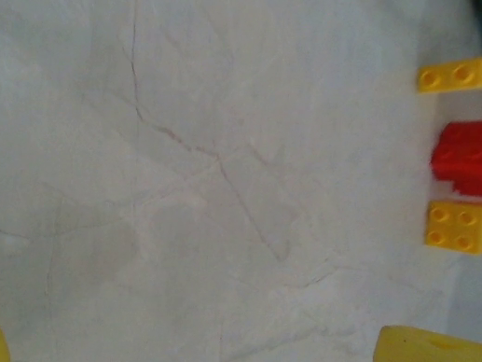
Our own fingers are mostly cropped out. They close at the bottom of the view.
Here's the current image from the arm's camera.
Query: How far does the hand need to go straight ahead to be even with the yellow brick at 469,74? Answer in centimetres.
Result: Roughly 13.9 centimetres ahead of the tips.
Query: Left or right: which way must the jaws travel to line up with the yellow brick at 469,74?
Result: I'd say right.
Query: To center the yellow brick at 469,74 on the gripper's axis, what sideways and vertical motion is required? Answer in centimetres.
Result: It's 15.2 centimetres right and 5.2 centimetres up.
